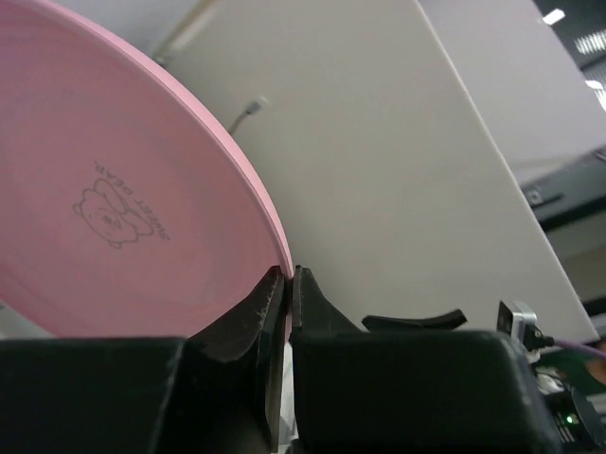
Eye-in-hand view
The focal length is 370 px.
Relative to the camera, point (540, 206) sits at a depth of 142.2cm.
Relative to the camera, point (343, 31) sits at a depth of 76.5cm.
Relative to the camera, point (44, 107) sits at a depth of 14.1cm.
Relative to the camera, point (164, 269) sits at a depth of 18.2cm.
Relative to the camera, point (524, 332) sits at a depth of 37.3cm.
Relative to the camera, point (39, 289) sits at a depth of 20.1cm.
